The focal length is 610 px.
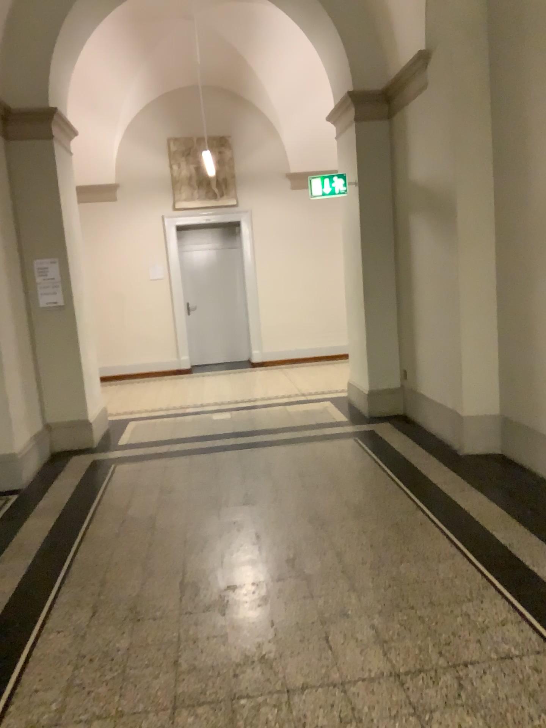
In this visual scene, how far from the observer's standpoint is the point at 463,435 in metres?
4.66

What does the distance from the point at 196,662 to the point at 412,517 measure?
1.60 meters

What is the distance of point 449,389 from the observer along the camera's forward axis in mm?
4734

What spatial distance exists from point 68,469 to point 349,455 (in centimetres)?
221

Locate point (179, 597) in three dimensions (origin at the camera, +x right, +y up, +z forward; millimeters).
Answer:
(-430, -1120, 2832)

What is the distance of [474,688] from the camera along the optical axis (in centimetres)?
210

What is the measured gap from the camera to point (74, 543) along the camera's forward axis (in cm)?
351

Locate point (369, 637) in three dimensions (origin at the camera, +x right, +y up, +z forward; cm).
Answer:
(39, -112, 242)

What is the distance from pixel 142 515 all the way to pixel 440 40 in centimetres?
391

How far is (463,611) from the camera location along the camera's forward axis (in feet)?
8.35

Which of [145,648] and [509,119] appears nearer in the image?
[145,648]

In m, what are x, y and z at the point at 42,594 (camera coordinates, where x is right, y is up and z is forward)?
(-1.11, -1.16, 2.96)

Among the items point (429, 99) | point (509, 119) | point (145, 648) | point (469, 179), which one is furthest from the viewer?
point (429, 99)

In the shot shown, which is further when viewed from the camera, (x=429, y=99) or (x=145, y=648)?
(x=429, y=99)

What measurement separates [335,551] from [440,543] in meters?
0.55

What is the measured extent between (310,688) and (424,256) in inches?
140

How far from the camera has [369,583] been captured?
283cm

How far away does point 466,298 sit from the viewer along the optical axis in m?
4.46

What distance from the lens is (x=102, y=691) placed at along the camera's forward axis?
7.32 ft

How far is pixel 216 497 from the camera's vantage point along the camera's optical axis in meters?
4.04

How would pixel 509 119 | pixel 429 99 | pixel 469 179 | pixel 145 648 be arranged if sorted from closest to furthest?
pixel 145 648 < pixel 509 119 < pixel 469 179 < pixel 429 99

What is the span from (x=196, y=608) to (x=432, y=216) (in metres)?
3.38

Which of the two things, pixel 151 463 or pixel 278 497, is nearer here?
pixel 278 497
